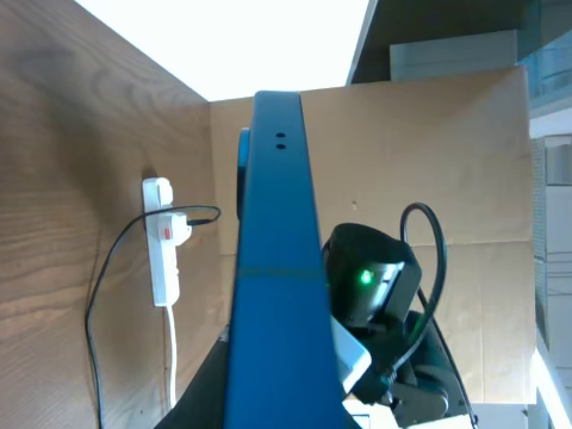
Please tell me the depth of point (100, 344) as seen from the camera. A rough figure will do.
~45 centimeters
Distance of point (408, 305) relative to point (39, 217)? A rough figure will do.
~34 centimeters
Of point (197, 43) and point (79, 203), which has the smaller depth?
point (79, 203)
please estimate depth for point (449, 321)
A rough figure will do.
~94 centimeters
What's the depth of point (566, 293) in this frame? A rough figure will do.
~292 centimeters
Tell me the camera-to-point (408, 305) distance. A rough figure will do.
~28 centimeters
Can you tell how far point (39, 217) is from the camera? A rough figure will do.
~36 centimeters
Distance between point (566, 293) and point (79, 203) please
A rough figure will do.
~343 centimeters
